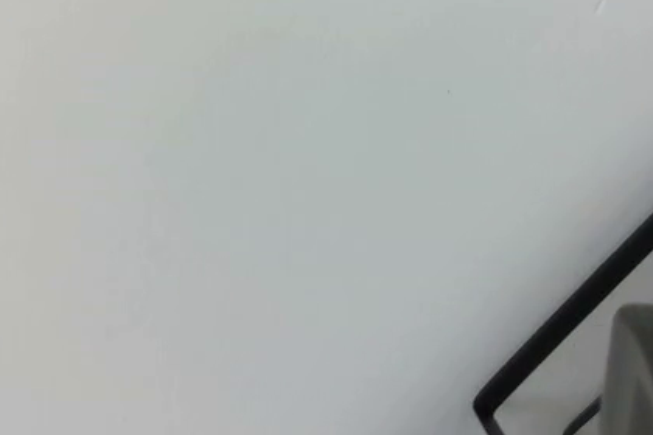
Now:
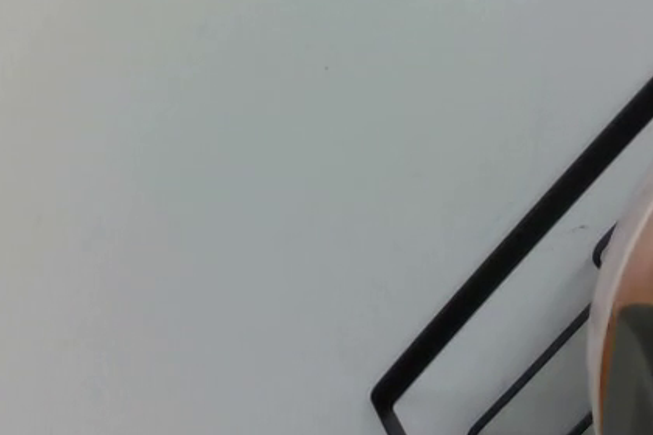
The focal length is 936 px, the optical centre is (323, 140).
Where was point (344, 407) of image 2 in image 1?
[444, 416]
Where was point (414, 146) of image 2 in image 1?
[531, 166]
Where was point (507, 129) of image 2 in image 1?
[626, 145]
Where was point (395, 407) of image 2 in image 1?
[496, 414]
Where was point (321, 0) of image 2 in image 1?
[446, 24]
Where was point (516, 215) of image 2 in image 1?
[628, 228]
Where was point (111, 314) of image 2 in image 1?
[220, 338]
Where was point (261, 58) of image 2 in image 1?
[382, 84]
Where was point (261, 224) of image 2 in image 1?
[373, 247]
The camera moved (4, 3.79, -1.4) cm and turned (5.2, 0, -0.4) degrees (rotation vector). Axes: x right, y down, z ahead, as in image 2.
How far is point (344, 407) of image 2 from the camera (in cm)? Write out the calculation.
In image 1: (444, 416)
Lens distortion: small
Corrected for the turn = (444, 416) rotated by (-5.2, 0, 0.4) degrees = (446, 512)
Parallax in y = 512 - 407 = 105 px
Pixels from centre = 512 - 140 = 372 px
Depth = (focal length * move down - pixels from centre * move ahead) / parallax = (936 * 3.79 - 372 * (-1.4)) / 105 = (3547.44 - (-520.8)) / 105 = 4068.24 / 105 = 38.7 cm
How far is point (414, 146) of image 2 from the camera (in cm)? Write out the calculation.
In image 1: (531, 166)
Lens distortion: small
Corrected for the turn = (531, 166) rotated by (-5.2, 0, 0.4) degrees = (532, 253)
Parallax in x = 532 - 414 = 118 px
Pixels from centre = 532 - 323 = 209 px
Depth = (focal length * move right - pixels from centre * move ahead) / parallax = (936 * 4 - 209 * (-1.4)) / 118 = (3744 - (-292.6)) / 118 = 4036.6 / 118 = 34.2 cm
